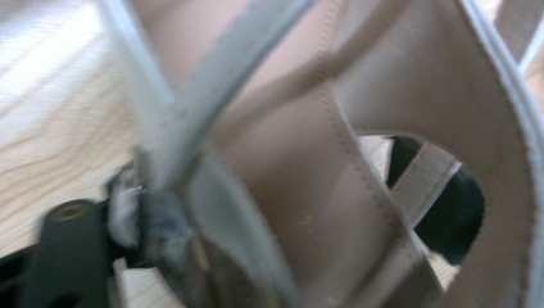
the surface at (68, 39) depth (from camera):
9 centimetres.
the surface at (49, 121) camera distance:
9 centimetres.
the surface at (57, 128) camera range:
9 centimetres.
